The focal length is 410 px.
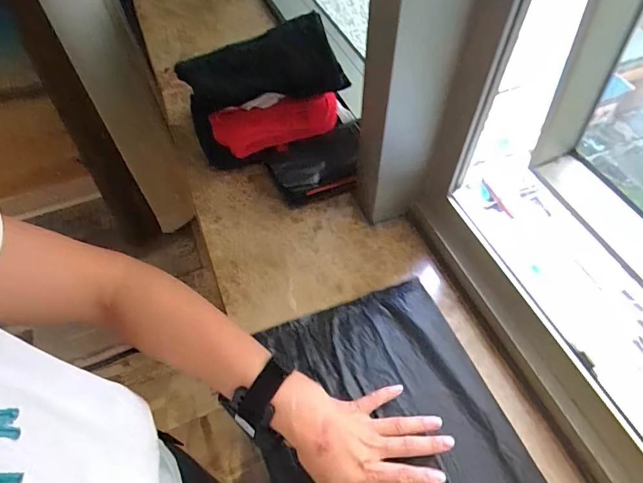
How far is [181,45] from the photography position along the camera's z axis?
2.822 ft

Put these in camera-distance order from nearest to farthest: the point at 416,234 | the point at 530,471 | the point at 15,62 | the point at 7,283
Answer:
1. the point at 7,283
2. the point at 530,471
3. the point at 416,234
4. the point at 15,62

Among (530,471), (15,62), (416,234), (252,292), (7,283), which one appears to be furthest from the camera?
(15,62)

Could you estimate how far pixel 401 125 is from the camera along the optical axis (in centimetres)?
52.5

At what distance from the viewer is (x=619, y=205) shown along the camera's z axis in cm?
50.4

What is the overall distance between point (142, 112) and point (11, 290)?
3.380ft

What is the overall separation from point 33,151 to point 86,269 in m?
1.339

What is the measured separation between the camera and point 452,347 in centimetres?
46.9

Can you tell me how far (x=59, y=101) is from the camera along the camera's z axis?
1175 millimetres

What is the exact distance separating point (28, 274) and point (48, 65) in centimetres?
111.2

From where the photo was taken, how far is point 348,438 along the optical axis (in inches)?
13.97

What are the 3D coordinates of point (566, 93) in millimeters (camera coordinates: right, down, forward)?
(267, -160, 450)

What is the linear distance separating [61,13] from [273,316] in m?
0.989

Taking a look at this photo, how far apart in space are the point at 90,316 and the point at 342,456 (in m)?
0.230

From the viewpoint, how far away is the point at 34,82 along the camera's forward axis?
45.80 inches

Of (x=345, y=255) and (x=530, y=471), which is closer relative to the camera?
(x=530, y=471)

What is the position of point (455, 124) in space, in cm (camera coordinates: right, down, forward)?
(16.9, -14.7, 52.1)

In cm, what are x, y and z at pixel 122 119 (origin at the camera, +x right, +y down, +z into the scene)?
(-57.6, -35.2, 119.6)

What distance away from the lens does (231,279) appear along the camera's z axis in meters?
0.519

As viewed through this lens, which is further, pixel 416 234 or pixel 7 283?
pixel 416 234

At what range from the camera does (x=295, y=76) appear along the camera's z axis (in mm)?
603

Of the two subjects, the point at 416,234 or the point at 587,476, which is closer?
the point at 587,476

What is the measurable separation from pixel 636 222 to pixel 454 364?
28.1 cm
